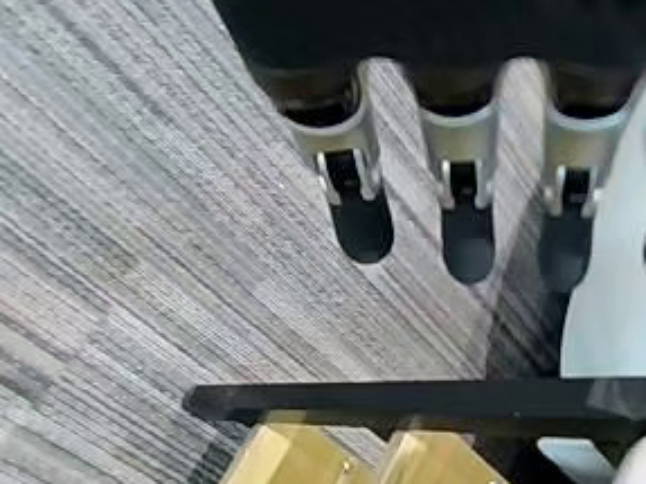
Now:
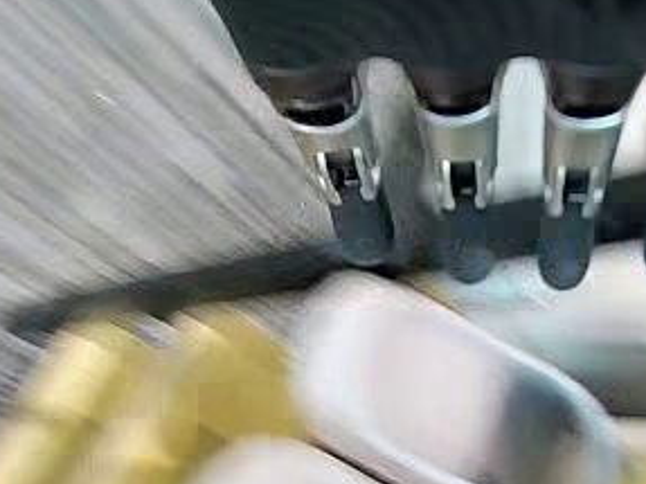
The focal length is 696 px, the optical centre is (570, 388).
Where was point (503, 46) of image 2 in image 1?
on the gripper
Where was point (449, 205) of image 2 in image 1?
on the gripper
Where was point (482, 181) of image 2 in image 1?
on the gripper
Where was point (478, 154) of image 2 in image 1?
on the gripper
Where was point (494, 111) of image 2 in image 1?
on the gripper
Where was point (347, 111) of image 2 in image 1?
on the gripper
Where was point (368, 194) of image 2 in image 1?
on the gripper
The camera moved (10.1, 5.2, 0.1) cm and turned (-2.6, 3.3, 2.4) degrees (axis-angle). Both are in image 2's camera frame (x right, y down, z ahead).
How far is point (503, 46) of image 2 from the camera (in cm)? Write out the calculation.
Same point in image 1: it moves with the camera, so can't triangulate
Estimated depth ~ 7.8 cm
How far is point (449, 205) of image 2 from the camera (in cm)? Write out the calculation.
Same point in image 1: it moves with the camera, so can't triangulate
Estimated depth ~ 15.5 cm
